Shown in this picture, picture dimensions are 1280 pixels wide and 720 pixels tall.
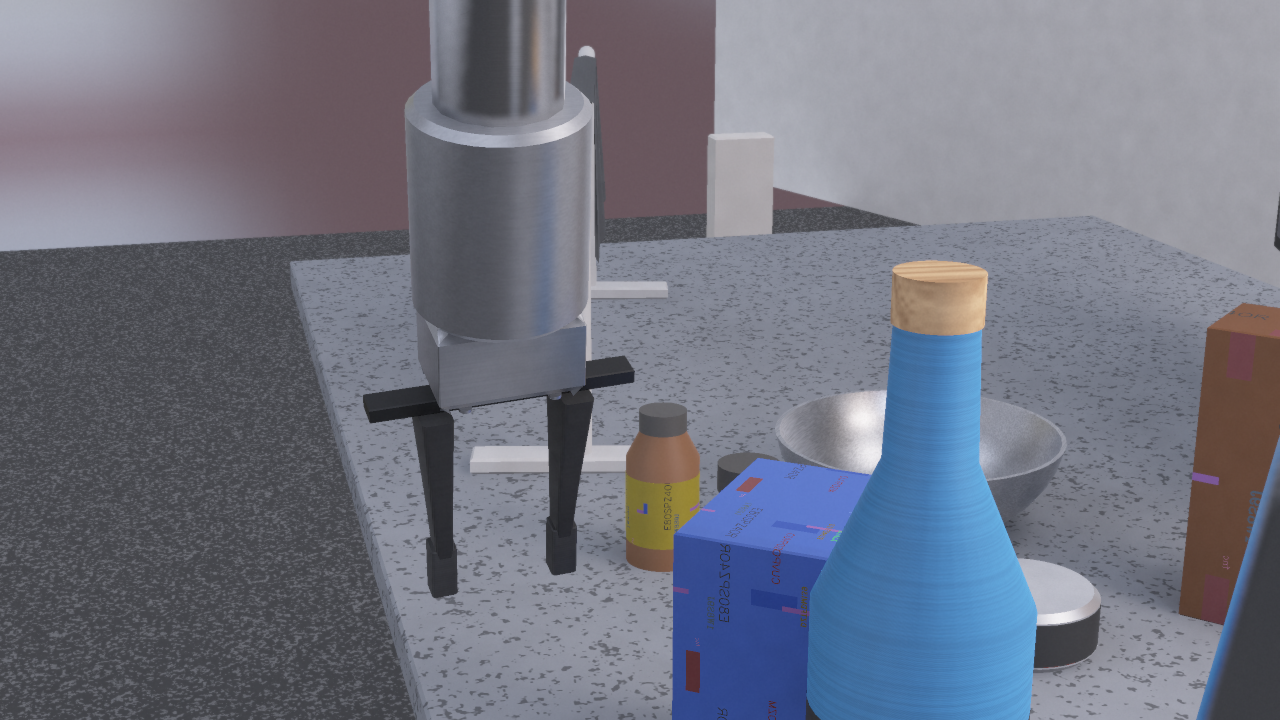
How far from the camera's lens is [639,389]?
55.80 inches

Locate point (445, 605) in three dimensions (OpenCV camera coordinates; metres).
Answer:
(-0.116, 0.146, 1.008)

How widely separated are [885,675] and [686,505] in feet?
1.67

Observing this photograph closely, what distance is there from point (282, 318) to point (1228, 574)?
140.41 inches

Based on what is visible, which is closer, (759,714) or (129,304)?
(759,714)

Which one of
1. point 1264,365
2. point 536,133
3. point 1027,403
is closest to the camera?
point 536,133

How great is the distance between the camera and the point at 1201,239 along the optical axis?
14.721ft

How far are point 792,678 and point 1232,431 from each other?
42.3cm

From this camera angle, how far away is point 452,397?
23.85 inches

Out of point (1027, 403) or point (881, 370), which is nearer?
point (1027, 403)

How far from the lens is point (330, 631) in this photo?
256.6 centimetres

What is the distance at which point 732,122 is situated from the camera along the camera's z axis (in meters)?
6.18

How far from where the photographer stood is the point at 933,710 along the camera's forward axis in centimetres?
54.2

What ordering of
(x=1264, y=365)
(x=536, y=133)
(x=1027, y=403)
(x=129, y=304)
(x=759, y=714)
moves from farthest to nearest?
(x=129, y=304), (x=1027, y=403), (x=1264, y=365), (x=759, y=714), (x=536, y=133)

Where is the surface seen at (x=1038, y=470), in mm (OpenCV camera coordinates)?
(249, 69, 1055)

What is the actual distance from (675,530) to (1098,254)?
3.316ft

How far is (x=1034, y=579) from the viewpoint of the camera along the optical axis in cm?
96.0

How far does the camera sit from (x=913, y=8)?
5281 mm

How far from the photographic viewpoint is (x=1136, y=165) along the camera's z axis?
463.3 cm

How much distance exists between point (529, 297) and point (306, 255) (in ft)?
14.82

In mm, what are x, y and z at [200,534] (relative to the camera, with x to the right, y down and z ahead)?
(-762, 303, 2933)

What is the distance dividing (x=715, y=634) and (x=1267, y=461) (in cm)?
43.8

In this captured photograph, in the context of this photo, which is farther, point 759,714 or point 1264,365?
point 1264,365
